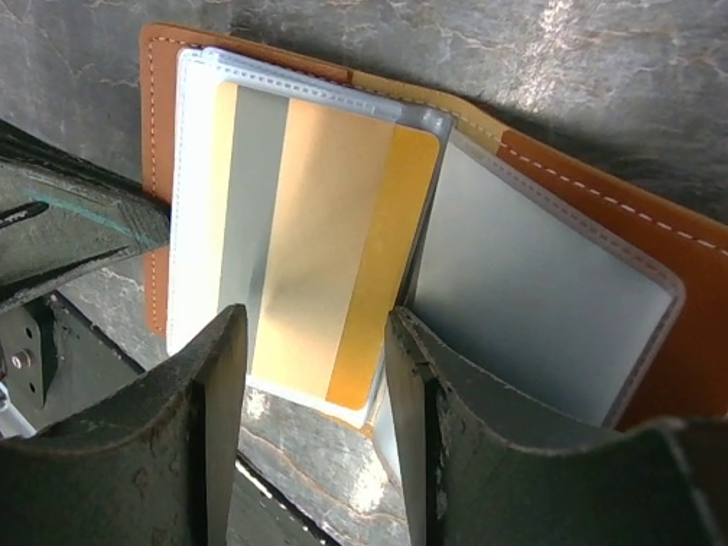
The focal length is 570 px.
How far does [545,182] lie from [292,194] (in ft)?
0.193

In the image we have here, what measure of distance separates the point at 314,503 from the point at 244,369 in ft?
0.288

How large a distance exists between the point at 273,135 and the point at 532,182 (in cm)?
5.9

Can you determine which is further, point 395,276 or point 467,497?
point 395,276

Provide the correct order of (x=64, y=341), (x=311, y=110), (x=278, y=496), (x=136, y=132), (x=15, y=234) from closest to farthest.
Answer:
1. (x=311, y=110)
2. (x=15, y=234)
3. (x=136, y=132)
4. (x=278, y=496)
5. (x=64, y=341)

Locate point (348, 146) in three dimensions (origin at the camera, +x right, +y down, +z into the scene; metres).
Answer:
(-0.004, -0.029, 0.129)

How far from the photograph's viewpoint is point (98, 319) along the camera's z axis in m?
0.254

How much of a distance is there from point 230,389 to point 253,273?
0.046 m

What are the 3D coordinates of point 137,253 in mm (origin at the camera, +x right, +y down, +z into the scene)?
(-68, -6, 166)

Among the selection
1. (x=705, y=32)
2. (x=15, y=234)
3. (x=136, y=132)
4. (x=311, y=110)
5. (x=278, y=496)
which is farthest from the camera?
(x=278, y=496)

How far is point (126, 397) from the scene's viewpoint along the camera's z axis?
3.44 inches

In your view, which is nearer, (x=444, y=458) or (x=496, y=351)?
(x=444, y=458)

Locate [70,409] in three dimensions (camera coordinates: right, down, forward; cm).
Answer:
(-15.8, 7.4, 29.5)

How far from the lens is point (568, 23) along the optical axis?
11.0cm

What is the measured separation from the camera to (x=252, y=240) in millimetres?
148

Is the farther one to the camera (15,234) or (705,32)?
(15,234)

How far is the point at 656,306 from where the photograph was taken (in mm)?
104

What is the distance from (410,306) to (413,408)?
0.048 metres

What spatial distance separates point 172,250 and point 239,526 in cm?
14.1

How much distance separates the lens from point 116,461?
54 mm

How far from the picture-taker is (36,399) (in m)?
0.307

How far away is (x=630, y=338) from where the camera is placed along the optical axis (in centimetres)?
10.8

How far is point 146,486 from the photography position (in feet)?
0.197
